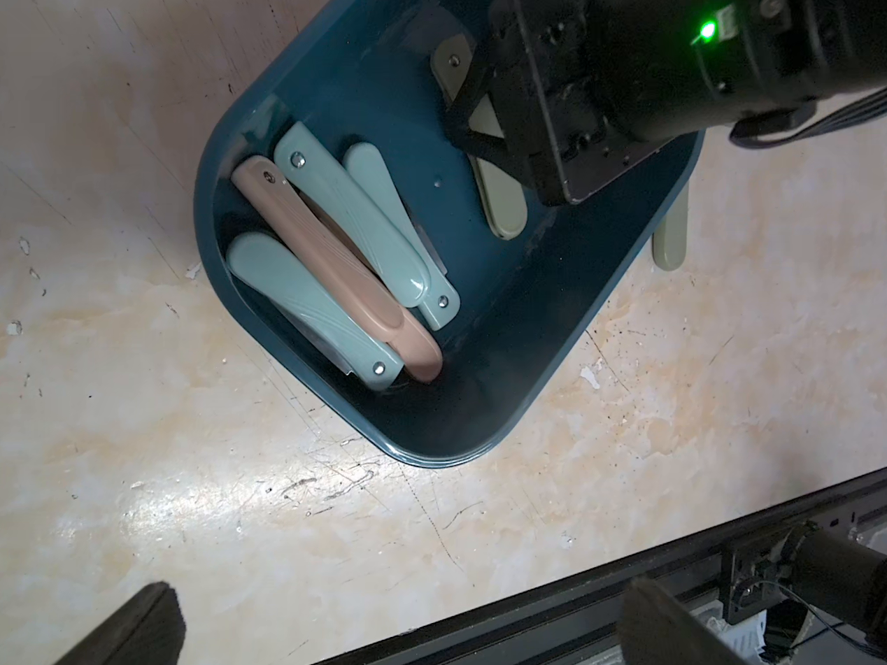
Which way is the lone fruit knife at pixel (498, 194) from the gripper, left or right? Reply in plain English. To center on the lone fruit knife at pixel (498, 194), the arm must translate right.
How much more forward travel do the fingers need to be level with the lone fruit knife at pixel (498, 194)? Reply in plain English. For the fingertips to be even with the lone fruit knife at pixel (498, 194), the arm must advance 19.9 centimetres.
vertical distance from gripper axis to the lone fruit knife at pixel (498, 194) (tool frame)? Reply in plain English. The end-effector-frame vertical offset from the gripper line to the lone fruit knife at pixel (498, 194) comes out to 4.4 centimetres up.
